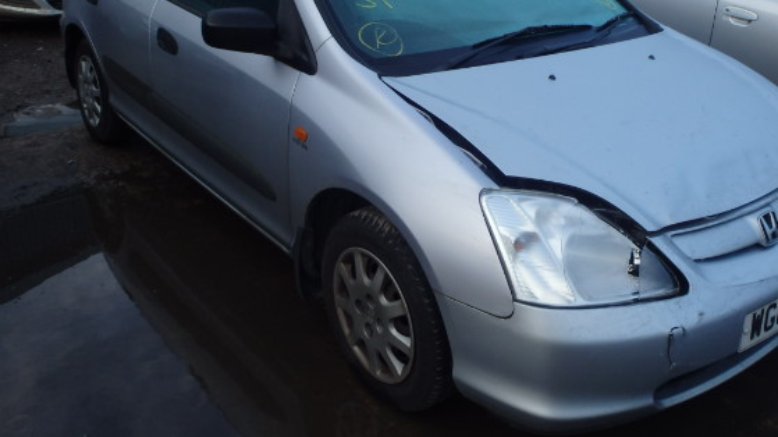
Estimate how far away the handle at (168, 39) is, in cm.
279.6
